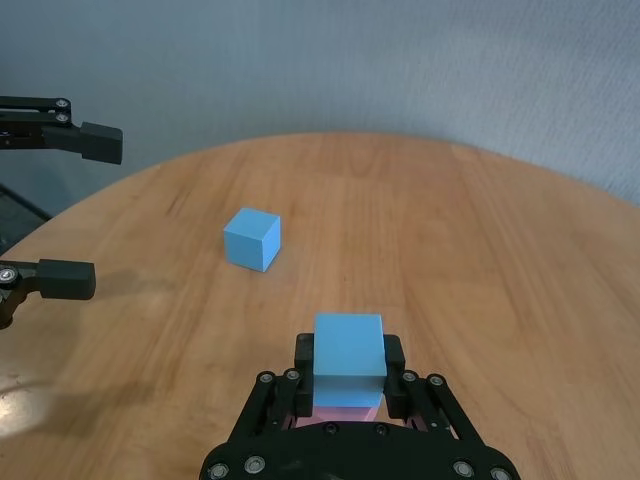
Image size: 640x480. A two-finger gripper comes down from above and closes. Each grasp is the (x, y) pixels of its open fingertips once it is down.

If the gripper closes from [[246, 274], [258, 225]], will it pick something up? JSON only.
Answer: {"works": true}

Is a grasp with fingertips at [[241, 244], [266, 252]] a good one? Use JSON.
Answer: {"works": false, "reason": "too_narrow"}

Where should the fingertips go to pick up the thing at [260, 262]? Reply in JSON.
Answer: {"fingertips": [[221, 238], [287, 258]]}

